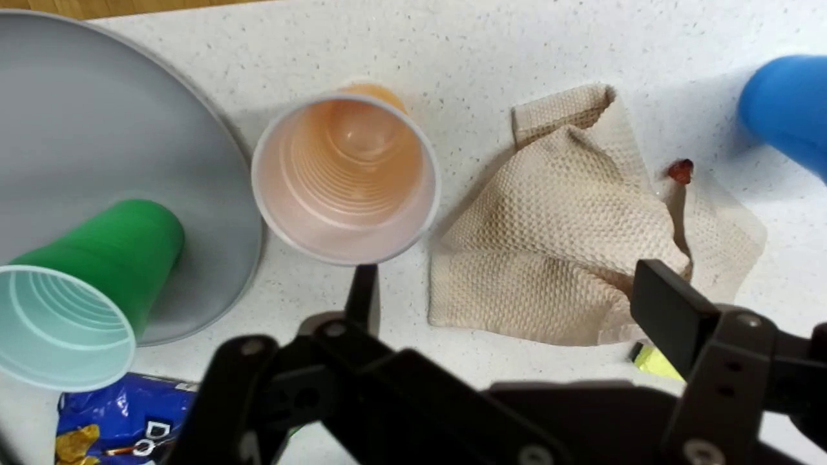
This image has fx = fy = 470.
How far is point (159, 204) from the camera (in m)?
0.354
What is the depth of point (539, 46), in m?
0.309
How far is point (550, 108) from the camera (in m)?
0.327
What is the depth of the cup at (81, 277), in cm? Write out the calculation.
True span: about 12.2 cm
Edges: (34, 384), (114, 205)
Span in pixels = sqrt((114 - 34)^2 + (384 - 205)^2) = 196 px
Distance from the camera = focal length * true span / span in pixels = 470 * 12.2 / 196 = 29.3 cm
